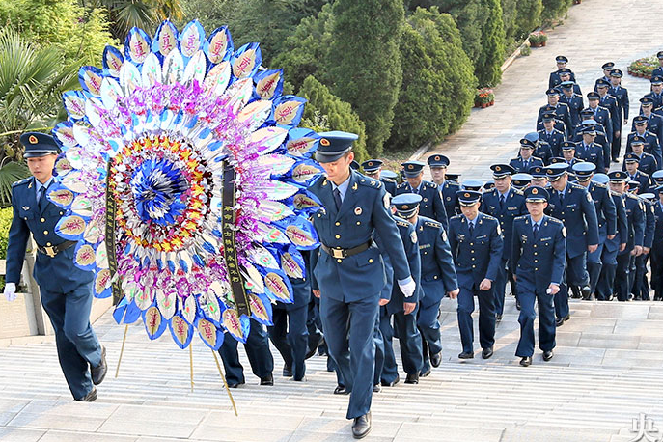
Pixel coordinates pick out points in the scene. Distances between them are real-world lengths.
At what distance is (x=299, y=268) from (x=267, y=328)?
2.79 meters

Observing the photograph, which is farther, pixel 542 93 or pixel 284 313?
pixel 542 93

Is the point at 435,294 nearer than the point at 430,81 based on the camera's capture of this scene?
Yes

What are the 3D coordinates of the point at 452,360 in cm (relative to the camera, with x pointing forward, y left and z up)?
(1017, -117, -136)

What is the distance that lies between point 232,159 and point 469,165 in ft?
52.0

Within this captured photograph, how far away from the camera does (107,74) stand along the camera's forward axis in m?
5.94

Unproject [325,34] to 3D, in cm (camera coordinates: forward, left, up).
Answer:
(2040, 11, 364)

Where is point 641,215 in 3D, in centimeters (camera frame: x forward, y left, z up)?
(1264, -377, 6)

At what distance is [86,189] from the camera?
601 cm

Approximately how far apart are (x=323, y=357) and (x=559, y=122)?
871 centimetres

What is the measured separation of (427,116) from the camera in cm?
2142

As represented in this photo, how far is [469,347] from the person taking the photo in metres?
10.1

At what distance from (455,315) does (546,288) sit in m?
2.22

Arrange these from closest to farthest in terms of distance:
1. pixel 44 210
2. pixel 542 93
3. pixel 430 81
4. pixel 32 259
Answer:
pixel 44 210 → pixel 32 259 → pixel 430 81 → pixel 542 93

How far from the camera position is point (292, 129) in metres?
5.68

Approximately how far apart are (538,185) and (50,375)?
6006 mm

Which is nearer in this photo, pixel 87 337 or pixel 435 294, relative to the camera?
pixel 87 337

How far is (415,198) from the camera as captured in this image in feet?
28.8

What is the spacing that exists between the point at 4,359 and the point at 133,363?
1.09 m

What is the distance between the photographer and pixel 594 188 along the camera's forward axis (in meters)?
12.5

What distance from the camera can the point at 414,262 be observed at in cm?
771

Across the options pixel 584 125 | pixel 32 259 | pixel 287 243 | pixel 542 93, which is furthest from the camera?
pixel 542 93

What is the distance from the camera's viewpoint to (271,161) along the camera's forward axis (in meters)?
5.53
